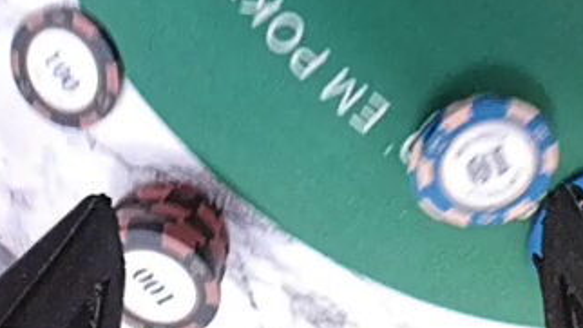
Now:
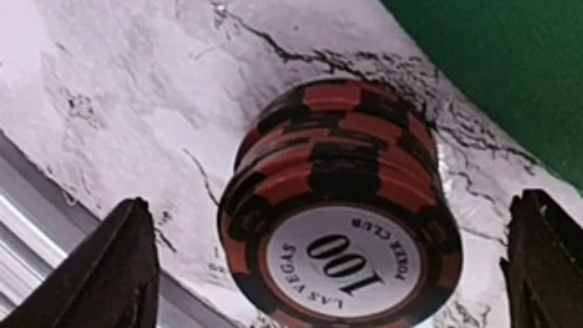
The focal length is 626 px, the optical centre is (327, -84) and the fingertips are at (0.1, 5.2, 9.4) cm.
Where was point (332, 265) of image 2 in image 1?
[147, 286]
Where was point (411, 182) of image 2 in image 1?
[184, 241]
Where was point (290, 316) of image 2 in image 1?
[131, 319]
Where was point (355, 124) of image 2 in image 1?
[162, 207]
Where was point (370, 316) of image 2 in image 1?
[175, 321]
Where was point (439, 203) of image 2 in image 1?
[200, 253]
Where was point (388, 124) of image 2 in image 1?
[182, 208]
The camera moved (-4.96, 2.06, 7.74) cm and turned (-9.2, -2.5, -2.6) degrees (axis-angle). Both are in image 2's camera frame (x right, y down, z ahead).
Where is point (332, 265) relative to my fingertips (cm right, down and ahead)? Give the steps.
Same point in image 1: (147, 286)
Lens distortion: too large to triangulate
Estimated depth ≈ 9.1 cm
Right of the camera ≈ 0.1 cm
Down from the camera ≈ 5.7 cm
Offset = (right, down, depth) − fingertips = (0.1, 5.7, 9.1) − (0.1, 5.2, 9.4) = (0.0, 0.5, -0.3) cm
Would closing now pinch that exact spot? yes
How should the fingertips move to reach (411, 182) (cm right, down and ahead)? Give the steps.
Same point in image 1: (184, 241)
Lens distortion: too large to triangulate
Estimated depth ≈ 9.0 cm
Right of the camera ≈ 1.3 cm
Down from the camera ≈ 4.1 cm
Offset = (right, down, depth) − fingertips = (1.3, 4.1, 9.0) − (0.1, 5.2, 9.4) = (1.2, -1.1, -0.4) cm
Would closing now pinch that exact spot? maybe
